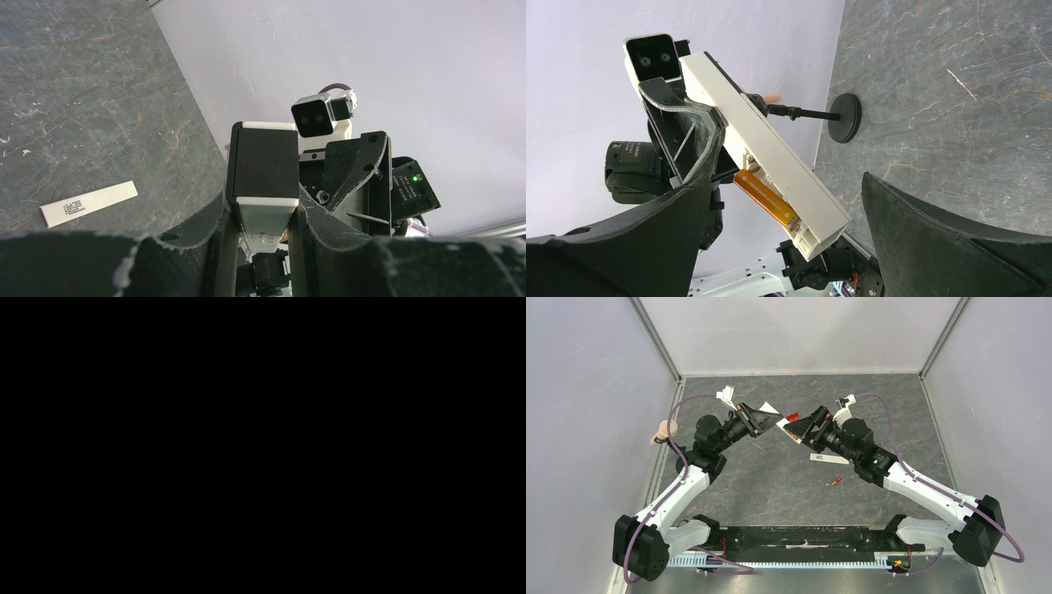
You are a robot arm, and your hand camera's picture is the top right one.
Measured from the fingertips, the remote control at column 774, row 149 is 2.0 cm away.
